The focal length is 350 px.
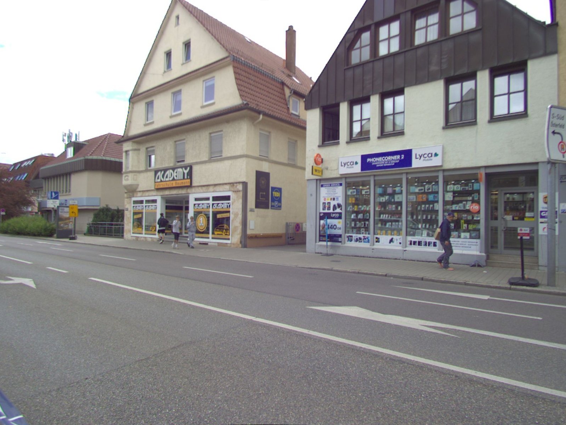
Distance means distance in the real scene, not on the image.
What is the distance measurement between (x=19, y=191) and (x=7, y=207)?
3.73 meters

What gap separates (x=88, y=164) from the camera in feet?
122

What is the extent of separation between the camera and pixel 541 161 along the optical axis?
10741 mm

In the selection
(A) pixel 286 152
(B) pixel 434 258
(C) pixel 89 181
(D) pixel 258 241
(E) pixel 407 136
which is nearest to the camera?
(B) pixel 434 258

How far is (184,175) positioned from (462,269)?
15.6 meters

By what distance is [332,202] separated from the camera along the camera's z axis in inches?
598

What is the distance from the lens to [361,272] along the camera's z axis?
10.5 meters

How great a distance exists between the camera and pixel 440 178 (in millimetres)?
14820

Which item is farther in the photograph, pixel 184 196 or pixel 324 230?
pixel 184 196

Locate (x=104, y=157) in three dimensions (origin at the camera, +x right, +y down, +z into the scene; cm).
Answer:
(-1970, -591, 3814)

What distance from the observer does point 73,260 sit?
42.6ft

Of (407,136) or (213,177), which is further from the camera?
(213,177)

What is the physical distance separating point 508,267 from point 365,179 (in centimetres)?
558

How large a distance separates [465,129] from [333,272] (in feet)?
21.1

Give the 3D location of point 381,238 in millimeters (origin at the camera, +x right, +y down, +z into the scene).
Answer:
(3789, 990, 13817)

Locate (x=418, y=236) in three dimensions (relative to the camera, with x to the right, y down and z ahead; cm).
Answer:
(493, 84, 1314)

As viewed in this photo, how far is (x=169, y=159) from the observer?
22.5 metres

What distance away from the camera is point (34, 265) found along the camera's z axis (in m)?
11.1

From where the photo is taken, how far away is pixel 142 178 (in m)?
24.4

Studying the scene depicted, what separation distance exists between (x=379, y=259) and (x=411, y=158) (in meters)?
3.82

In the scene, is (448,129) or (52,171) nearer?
(448,129)

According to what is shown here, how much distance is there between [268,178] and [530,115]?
1196 centimetres

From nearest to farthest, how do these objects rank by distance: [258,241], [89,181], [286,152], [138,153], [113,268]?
[113,268]
[258,241]
[286,152]
[138,153]
[89,181]
